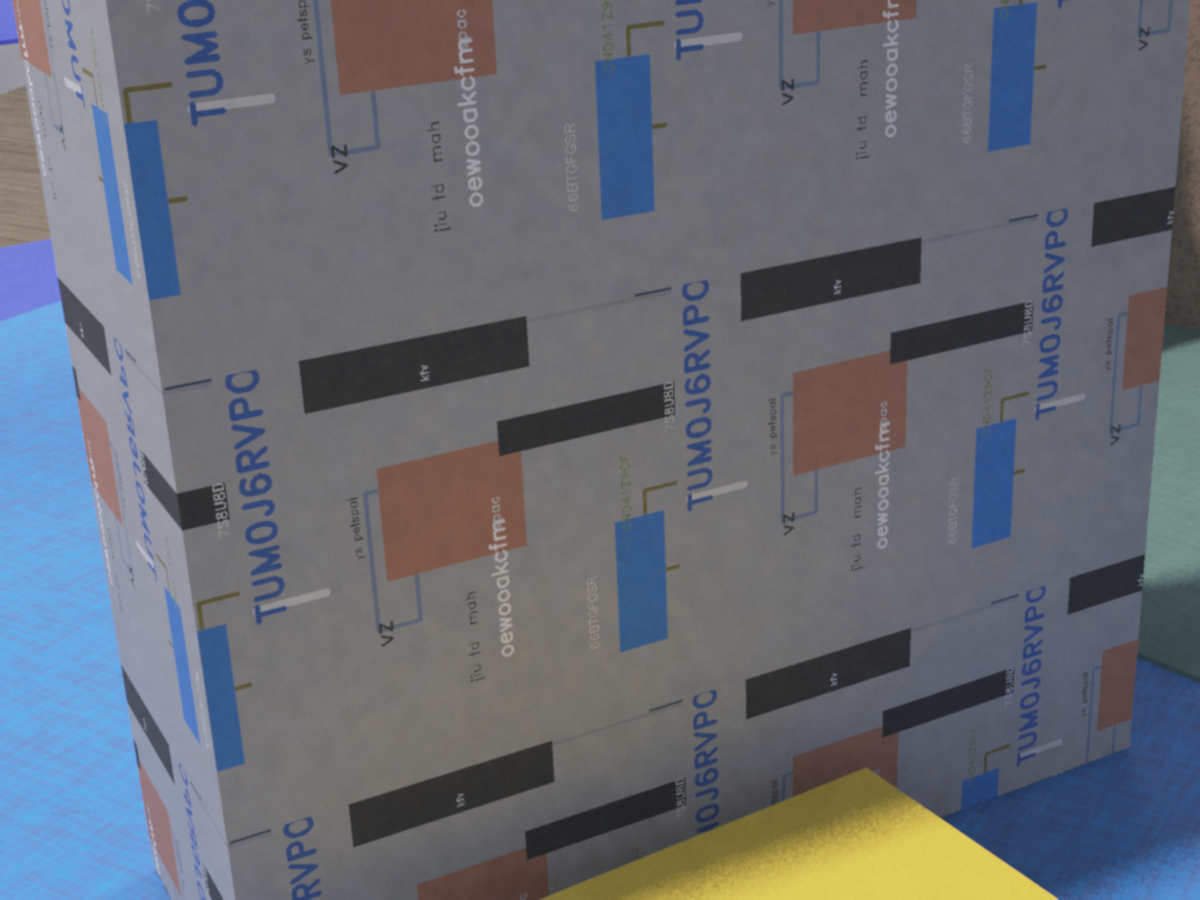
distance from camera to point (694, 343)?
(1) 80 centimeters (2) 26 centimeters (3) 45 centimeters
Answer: (2) 26 centimeters
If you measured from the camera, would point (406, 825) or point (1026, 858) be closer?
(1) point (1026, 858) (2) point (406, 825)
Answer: (2) point (406, 825)
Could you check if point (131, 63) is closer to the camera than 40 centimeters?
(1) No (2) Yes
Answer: (2) Yes
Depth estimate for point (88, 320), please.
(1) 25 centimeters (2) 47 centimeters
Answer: (1) 25 centimeters
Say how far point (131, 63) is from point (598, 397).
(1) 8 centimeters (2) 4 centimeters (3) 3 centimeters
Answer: (1) 8 centimeters
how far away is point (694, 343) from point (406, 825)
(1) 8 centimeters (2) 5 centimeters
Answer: (1) 8 centimeters
